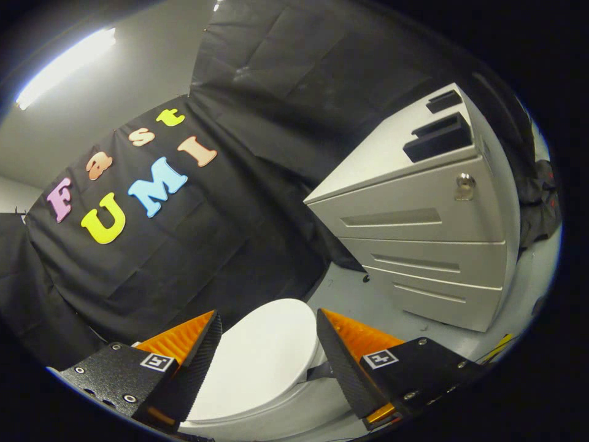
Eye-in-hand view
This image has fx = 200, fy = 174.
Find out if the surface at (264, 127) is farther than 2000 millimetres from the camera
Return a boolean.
False
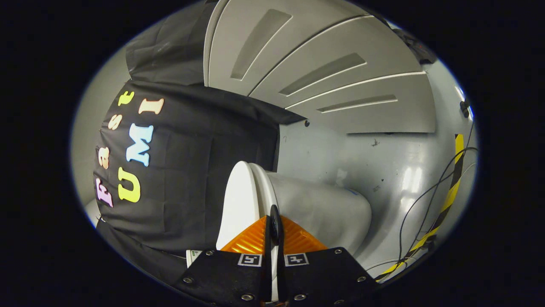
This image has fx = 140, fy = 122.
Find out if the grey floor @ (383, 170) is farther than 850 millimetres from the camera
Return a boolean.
False
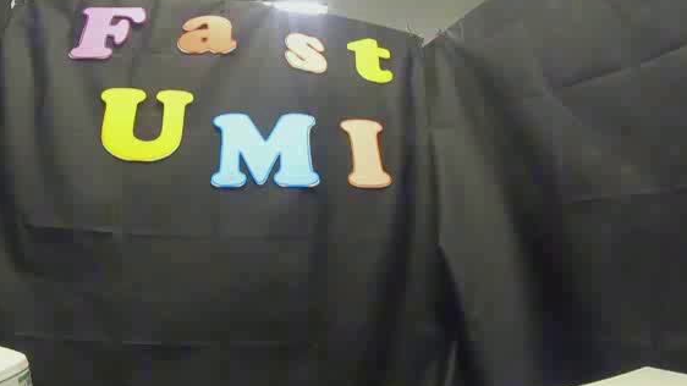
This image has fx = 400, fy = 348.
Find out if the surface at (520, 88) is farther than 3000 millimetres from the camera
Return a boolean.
False
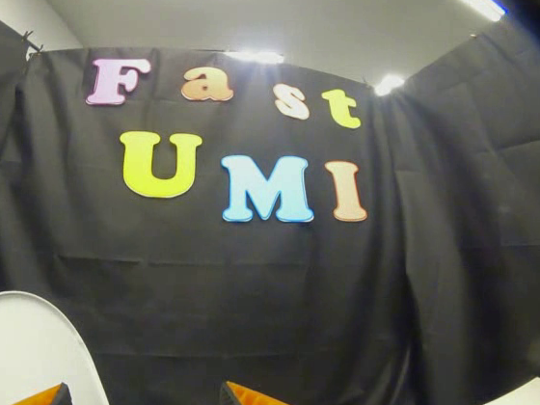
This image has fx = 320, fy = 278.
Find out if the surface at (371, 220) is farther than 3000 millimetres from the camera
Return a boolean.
False
